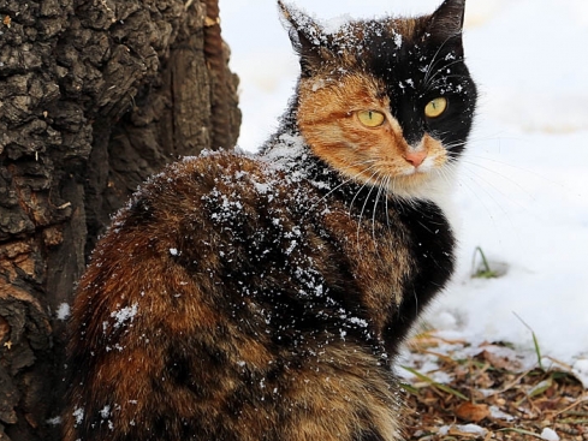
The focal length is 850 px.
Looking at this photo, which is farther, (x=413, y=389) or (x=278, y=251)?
(x=413, y=389)

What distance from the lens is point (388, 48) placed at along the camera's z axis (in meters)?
2.61

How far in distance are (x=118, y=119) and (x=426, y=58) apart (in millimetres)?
1123

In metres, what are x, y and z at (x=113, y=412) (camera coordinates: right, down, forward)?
(-0.46, 0.49, 2.19)

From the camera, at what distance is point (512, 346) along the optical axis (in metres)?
3.57

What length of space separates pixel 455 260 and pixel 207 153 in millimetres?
885

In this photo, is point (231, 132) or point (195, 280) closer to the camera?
point (195, 280)

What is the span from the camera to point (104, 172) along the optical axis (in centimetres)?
308

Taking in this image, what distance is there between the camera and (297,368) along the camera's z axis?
2.27 metres

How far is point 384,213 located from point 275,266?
0.44 m

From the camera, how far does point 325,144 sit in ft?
8.66

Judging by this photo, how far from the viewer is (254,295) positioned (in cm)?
229

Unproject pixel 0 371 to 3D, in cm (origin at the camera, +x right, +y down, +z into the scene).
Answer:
(-88, 45, 258)

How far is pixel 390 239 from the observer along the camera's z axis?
8.44ft

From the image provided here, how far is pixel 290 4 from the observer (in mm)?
2861

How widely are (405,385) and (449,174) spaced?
0.85m

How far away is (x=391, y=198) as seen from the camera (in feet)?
8.68

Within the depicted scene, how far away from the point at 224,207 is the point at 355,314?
1.59 feet

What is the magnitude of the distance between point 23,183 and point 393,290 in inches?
45.6

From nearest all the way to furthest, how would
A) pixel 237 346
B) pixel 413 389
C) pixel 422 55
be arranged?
pixel 237 346, pixel 422 55, pixel 413 389

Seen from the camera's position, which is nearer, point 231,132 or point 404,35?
point 404,35

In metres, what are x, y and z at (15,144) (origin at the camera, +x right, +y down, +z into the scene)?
(-0.80, -0.22, 2.52)

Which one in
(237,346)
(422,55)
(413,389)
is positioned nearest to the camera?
(237,346)
